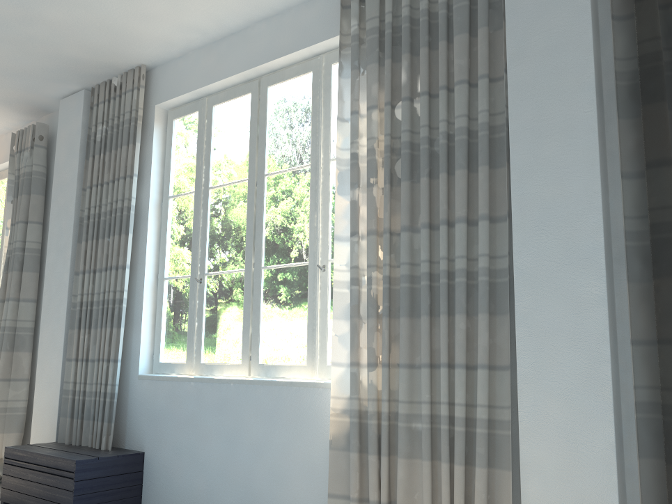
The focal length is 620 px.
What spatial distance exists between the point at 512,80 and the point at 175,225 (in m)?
2.64

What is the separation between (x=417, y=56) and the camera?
10.6 feet

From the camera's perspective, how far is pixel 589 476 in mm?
2349

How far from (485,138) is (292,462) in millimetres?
1992

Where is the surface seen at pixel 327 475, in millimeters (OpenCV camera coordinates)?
(-44, 1179, 3229)

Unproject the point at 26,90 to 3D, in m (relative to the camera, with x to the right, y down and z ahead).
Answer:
(-2.58, -1.35, 5.18)

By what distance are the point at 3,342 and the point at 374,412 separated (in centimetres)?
358

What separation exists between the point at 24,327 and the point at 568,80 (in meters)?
4.59

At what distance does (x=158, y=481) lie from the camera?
4.03 metres

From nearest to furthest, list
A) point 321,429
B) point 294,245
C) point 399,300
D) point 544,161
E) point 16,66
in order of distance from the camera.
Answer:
1. point 544,161
2. point 399,300
3. point 321,429
4. point 294,245
5. point 16,66

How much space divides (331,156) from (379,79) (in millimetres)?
560

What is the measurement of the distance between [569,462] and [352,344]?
45.2 inches

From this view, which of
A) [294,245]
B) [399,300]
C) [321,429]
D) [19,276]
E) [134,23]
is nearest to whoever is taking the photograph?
[399,300]

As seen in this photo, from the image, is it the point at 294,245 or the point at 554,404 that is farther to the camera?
the point at 294,245

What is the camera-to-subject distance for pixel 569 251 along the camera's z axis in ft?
8.28

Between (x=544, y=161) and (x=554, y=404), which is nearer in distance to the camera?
(x=554, y=404)

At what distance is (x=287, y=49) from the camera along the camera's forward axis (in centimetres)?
389

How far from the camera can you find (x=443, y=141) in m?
2.99

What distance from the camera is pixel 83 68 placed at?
478cm

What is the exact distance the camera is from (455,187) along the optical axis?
2906 mm

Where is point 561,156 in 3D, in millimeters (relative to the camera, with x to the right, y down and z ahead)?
(949, -400, 2603)

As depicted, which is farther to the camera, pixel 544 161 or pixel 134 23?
pixel 134 23

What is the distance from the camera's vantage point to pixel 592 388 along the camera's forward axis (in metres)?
2.39
